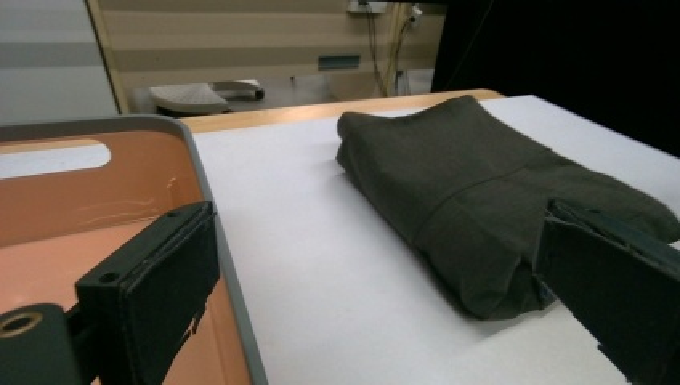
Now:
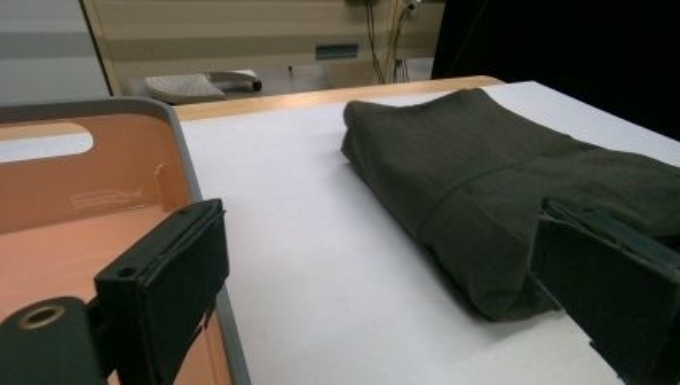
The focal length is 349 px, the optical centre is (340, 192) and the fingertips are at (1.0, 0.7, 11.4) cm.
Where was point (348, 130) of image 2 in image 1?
[344, 141]
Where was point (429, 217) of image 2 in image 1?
[423, 224]
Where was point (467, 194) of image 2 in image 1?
[459, 204]
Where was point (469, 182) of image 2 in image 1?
[460, 192]
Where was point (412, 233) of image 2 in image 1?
[408, 239]
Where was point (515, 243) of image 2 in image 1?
[504, 250]
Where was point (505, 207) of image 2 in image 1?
[495, 216]
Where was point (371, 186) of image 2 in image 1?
[367, 196]
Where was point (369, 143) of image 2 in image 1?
[365, 153]
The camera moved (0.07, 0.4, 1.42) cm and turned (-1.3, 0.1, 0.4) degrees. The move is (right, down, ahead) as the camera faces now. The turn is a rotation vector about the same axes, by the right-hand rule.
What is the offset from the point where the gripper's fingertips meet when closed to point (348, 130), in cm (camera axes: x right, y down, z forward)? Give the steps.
In image 1: (344, 141)
Lens distortion: small
With the camera's turn undone = (344, 141) rotated by (1.3, -0.1, -0.4) degrees = (343, 133)
Parallax in x = 343 - 348 = -5 px, too small to triangulate
Depth by eye ≈ 32.6 cm
Right of the camera = (x - centre x) · depth / focal length = (348 - 340) · 32.6 / 349 = 0.7 cm
Down from the camera = (y - centre y) · depth / focal length = (130 - 192) · 32.6 / 349 = -5.8 cm
From the fingertips = (right, down, depth) - fingertips = (0.7, -5.8, 32.6) - (1.0, 0.7, 11.4) = (-0.3, -6.5, 21.2) cm
Between the fingers? no
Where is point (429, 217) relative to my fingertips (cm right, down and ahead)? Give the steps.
In image 1: (423, 224)
Lens distortion: small
With the camera's turn undone = (423, 224) rotated by (1.3, -0.1, -0.4) degrees = (422, 215)
Parallax in x = 422 - 429 = -7 px, too small to triangulate
Depth by eye ≈ 24.3 cm
Right of the camera = (x - centre x) · depth / focal length = (429 - 340) · 24.3 / 349 = 6.2 cm
Down from the camera = (y - centre y) · depth / focal length = (217 - 192) · 24.3 / 349 = 1.7 cm
From the fingertips = (right, down, depth) - fingertips = (6.2, 1.7, 24.3) - (1.0, 0.7, 11.4) = (5.2, 1.0, 12.9) cm
Between the fingers? no
